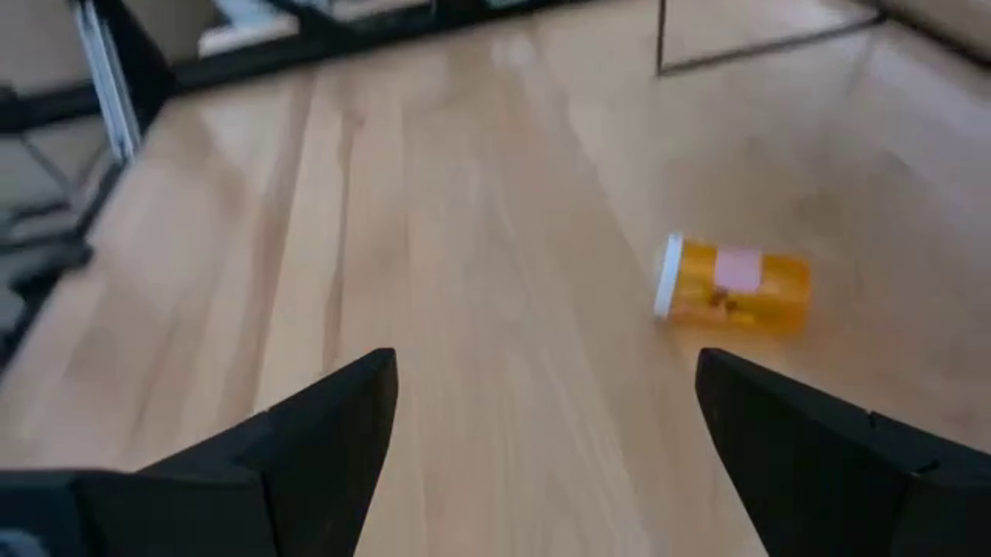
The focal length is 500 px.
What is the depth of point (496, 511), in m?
0.22
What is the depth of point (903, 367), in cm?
23.4
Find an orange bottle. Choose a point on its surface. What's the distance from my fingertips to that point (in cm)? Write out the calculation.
Where the fingertips would meet: pixel (546, 366), depth ≈ 10.9 cm
Orange bottle: pixel (731, 287), depth ≈ 24.3 cm
Ahead = object depth - fingertip depth = 24.3 - 10.9 = 13.4 cm
Right of the fingertips ≈ 10.4 cm
Down from the fingertips ≈ -1.6 cm
Total distance = √(ahead² + right² + down²) = √(13.4² + 10.4² + (-1.6)²) = 17.0 cm
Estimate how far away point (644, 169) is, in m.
0.36
